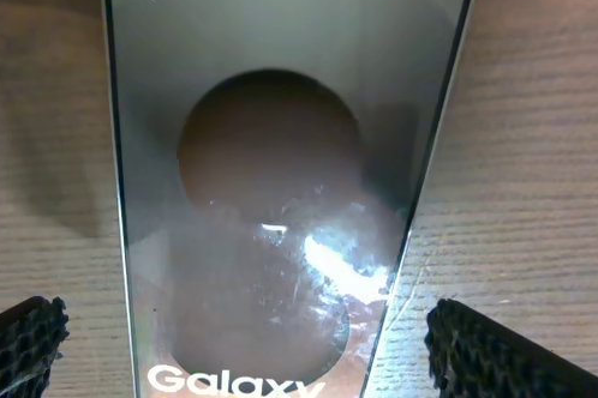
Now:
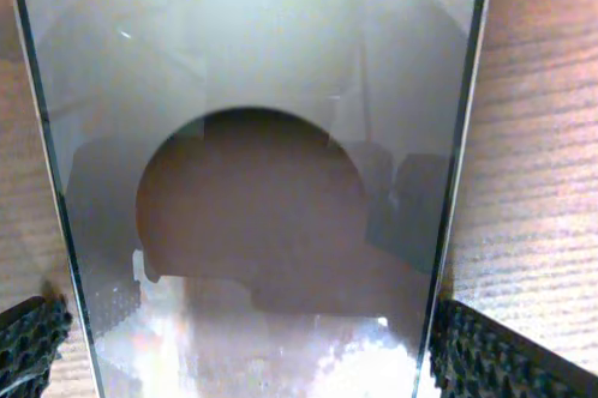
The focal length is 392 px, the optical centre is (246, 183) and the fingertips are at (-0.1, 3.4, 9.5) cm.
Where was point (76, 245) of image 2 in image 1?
[125, 190]
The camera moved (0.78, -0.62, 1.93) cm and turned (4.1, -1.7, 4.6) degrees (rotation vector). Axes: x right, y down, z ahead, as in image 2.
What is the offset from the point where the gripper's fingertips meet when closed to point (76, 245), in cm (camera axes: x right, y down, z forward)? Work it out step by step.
Same point in image 1: (125, 190)
Lens distortion: small
With the camera's turn undone = (125, 190) rotated by (-4.1, 1.7, -4.6) degrees = (139, 227)
Parallax in x = 139 - 76 = 63 px
Pixels from centre = 139 - 246 = -107 px
Depth = (focal length * move right - pixels from centre * move ahead) / parallax = (392 * 0.78 - (-107) * 1.93) / 63 = (305.76 - (-206.51)) / 63 = 512.27 / 63 = 8.1 cm
Right of the camera = (x - centre x) * depth / focal length = (76 - 246) * 8.1 / 392 = -3.5 cm
Down from the camera = (y - centre y) * depth / focal length = (245 - 183) * 8.1 / 392 = 1.3 cm
Offset = (right, down, depth) - fingertips = (-3.5, 1.3, 8.1) - (-0.1, 3.4, 9.5) = (-3.4, -2.1, -1.4) cm
Between the fingers? no
